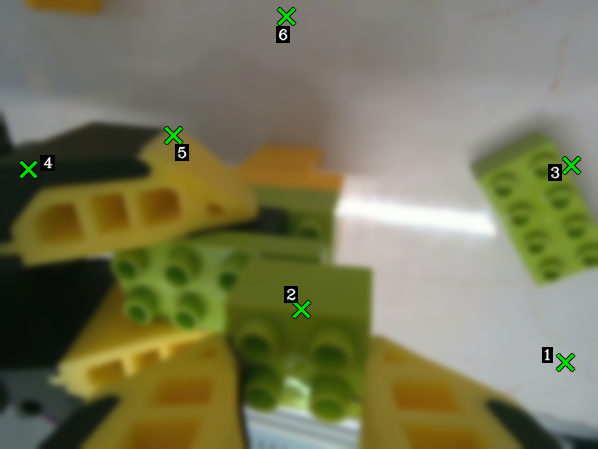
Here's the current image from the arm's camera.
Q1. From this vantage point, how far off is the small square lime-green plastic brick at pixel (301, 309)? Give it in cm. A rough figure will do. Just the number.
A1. 8

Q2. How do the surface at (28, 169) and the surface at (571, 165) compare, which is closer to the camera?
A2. surface at (28, 169)

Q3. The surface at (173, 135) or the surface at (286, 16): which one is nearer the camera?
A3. surface at (173, 135)

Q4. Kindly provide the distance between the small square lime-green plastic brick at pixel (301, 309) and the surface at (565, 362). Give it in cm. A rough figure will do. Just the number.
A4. 21

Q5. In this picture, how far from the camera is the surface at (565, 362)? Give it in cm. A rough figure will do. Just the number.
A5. 21

